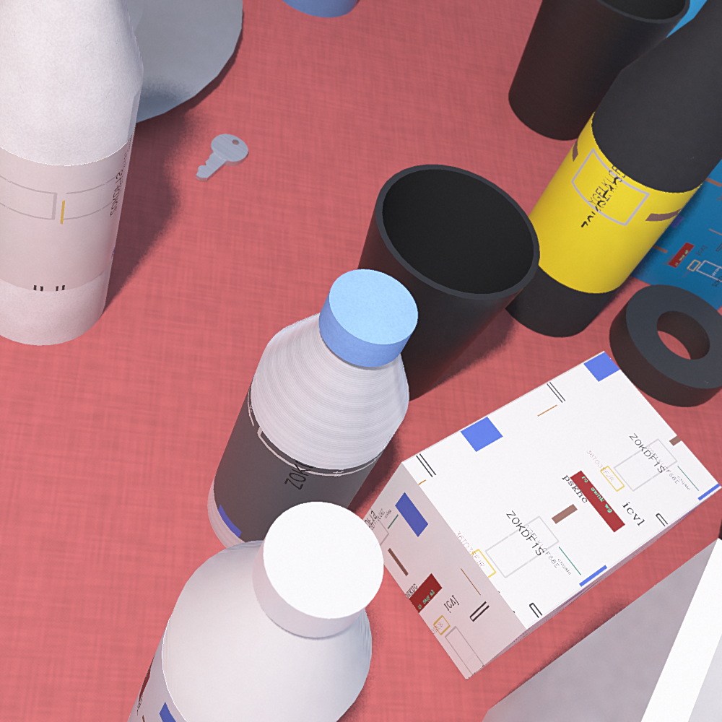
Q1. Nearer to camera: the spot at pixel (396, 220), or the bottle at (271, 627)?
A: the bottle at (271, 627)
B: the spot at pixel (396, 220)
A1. A

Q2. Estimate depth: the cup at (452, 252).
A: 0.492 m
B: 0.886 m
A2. A

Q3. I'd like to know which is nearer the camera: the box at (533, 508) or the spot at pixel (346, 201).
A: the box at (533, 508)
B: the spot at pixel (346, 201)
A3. A

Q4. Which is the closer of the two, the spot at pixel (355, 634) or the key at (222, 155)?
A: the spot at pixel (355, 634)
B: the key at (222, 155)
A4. A

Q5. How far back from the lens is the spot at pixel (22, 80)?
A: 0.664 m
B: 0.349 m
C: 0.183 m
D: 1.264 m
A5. B

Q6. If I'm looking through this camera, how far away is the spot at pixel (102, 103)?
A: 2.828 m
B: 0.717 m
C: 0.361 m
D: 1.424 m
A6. C

